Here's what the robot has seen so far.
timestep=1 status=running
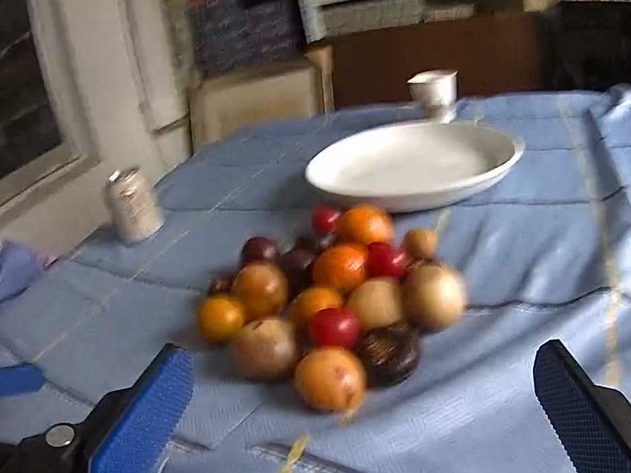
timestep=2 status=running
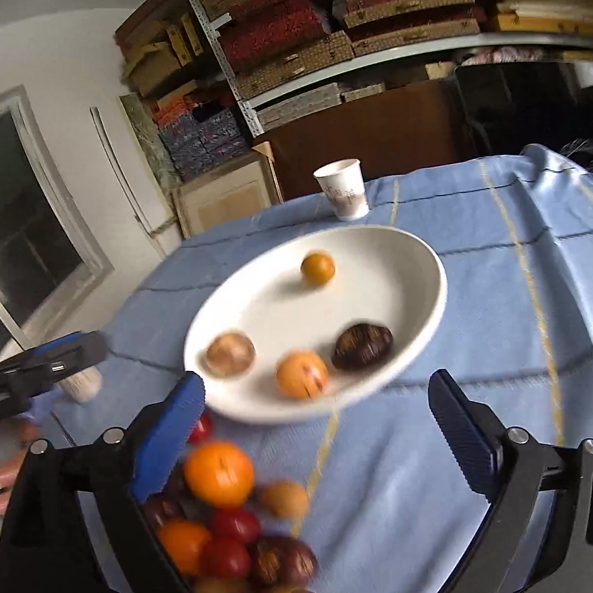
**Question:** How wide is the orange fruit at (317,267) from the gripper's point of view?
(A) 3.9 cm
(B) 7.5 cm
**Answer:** (A)

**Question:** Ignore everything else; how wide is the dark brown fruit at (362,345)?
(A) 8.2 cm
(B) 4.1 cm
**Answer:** (B)

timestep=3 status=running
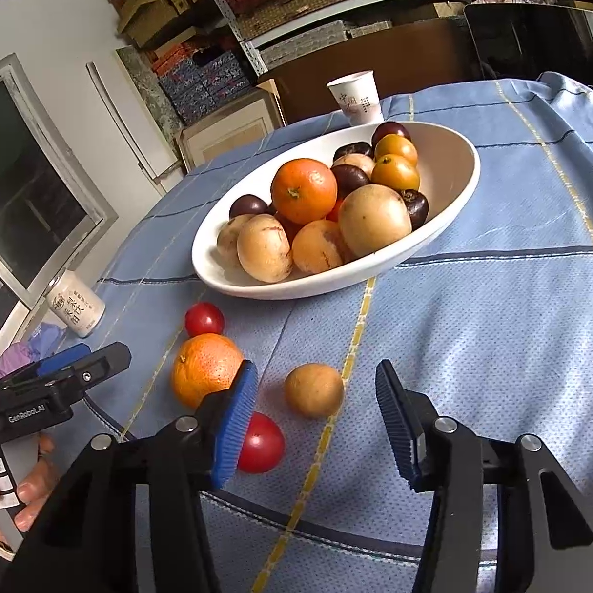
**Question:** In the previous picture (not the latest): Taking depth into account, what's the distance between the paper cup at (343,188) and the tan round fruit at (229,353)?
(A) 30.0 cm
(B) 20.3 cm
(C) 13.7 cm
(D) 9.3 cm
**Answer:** (A)

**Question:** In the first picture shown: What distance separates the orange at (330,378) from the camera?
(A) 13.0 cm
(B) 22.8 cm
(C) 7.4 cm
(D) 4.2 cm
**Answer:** (B)

